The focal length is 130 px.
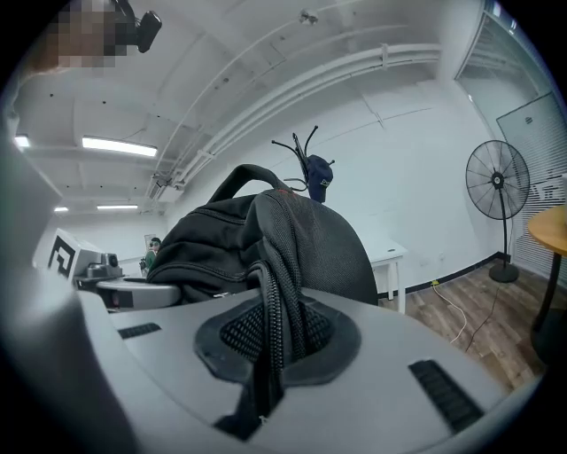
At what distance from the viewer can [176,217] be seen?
12.163ft

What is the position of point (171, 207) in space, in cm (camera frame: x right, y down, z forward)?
(-400.8, -58.6, 392.5)

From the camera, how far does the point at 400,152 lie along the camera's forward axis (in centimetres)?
111.7

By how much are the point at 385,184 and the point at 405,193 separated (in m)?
0.240

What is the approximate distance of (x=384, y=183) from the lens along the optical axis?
125.4 cm

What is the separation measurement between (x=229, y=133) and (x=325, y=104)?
146.0 cm

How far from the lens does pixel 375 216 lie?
1.330 m

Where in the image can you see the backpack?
(257, 239)

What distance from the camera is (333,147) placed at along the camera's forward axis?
4.860 ft

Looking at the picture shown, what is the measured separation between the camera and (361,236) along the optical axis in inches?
55.58

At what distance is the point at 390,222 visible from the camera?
1.251 meters

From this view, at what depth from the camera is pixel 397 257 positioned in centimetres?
80.4

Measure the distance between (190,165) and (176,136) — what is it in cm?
85.7

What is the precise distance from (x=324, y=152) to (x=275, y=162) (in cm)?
71.6

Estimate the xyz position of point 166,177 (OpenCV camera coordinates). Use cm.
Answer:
(-289.2, -114.4, 255.7)

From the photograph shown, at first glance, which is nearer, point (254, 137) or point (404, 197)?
point (404, 197)

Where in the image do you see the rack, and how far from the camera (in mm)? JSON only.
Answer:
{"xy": [303, 156], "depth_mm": 731}

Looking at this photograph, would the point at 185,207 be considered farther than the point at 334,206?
Yes

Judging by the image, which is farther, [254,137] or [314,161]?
[254,137]
